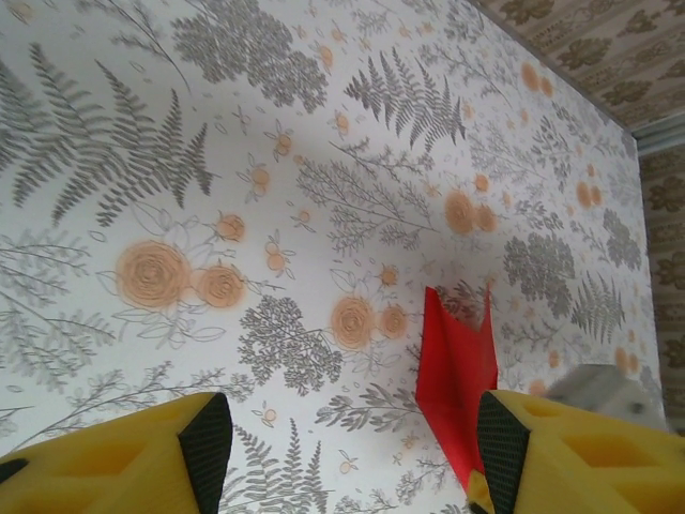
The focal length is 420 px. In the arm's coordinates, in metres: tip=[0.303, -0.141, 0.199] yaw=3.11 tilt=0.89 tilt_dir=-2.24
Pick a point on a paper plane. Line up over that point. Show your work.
Paper plane: pixel (455, 369)
Where the gripper would land: (162, 376)
Gap right in the picture: about 0.241 m
Gap up in the picture: about -0.003 m
Picture right, in the arm's axes = (cos(yaw), sin(yaw)) = (cos(3.11), sin(3.11)) = (-1.000, 0.032)
Picture up, in the arm's axes = (-sin(yaw), cos(yaw)) = (-0.032, -1.000)
Move = gap right * picture right + gap up * picture up = 0.241 * (-1.000, 0.032) + (-0.003) * (-0.032, -1.000) = (-0.241, 0.011) m
Goal = tip + move = (0.303, -0.141) + (-0.241, 0.011) = (0.062, -0.130) m
Distance to move = sqrt((-0.241)^2 + 0.011^2) = 0.241 m
Lined up before the move (within 0.02 m)? 0.241 >= 0.02, so no
